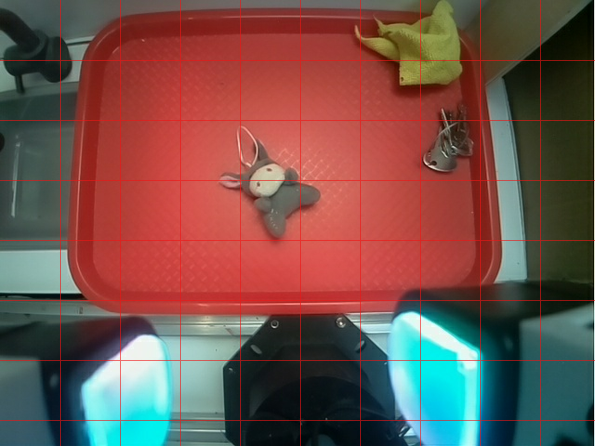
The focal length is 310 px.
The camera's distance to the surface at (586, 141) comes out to 22.6 cm.
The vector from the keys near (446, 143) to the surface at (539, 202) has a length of 10.9 cm.
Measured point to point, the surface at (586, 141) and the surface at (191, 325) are 38.3 cm apart.
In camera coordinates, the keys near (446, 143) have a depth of 29.9 cm.
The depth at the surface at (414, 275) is 29.5 cm.
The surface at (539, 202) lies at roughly 28.4 cm from the camera.
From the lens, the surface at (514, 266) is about 30.0 cm away.
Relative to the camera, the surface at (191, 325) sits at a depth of 28.8 cm.
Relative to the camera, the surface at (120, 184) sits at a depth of 29.7 cm.
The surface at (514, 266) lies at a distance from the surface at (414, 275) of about 11.1 cm.
